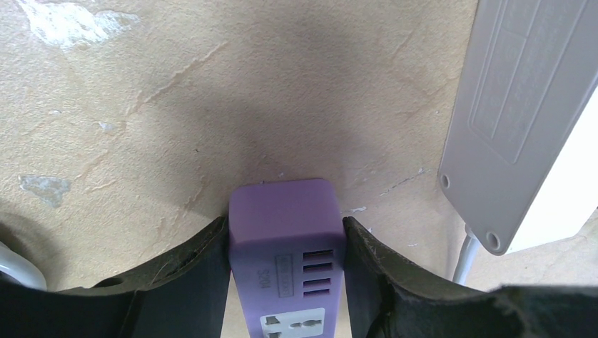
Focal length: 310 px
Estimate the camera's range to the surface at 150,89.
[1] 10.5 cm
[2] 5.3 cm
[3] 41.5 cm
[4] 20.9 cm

1

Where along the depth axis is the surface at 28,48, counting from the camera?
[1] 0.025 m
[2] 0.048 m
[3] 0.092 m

3

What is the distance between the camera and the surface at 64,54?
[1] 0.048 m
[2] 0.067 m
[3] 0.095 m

3

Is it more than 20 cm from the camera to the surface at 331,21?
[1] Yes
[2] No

2

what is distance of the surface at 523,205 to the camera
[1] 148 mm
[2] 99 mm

2

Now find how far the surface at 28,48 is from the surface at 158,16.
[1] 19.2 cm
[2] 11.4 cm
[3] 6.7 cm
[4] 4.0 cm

4

